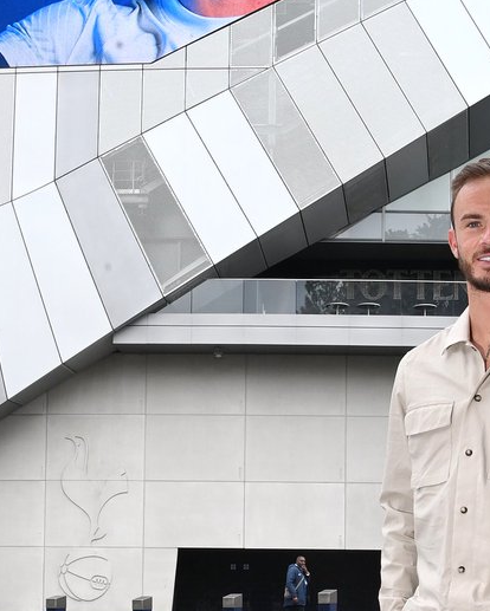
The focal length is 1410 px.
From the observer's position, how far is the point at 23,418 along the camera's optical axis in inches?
1364

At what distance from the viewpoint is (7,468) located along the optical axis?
34.5 metres

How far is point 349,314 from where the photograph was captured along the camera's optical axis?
32948 millimetres

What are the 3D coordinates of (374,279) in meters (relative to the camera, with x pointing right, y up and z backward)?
(3.13, 0.62, -34.34)

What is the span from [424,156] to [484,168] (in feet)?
104

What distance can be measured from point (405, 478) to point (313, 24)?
32.2 metres

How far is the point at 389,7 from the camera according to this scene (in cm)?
3446

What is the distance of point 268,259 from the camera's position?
35.0 metres

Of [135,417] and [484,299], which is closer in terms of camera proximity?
[484,299]

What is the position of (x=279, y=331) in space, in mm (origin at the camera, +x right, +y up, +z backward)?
(810, -608, -32872)

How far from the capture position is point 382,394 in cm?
3440

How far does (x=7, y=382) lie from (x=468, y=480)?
30524 mm

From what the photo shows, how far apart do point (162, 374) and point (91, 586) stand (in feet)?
17.8

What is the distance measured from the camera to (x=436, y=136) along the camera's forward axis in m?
34.2

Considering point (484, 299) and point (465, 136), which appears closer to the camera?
point (484, 299)

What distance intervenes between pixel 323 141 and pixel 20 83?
304 inches

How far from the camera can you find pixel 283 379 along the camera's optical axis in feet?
112

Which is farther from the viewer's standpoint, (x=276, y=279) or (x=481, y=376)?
(x=276, y=279)

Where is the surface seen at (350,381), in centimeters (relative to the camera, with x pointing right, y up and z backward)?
(257, -183, -3425)

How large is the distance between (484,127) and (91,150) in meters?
9.63

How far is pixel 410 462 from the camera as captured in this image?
137 inches
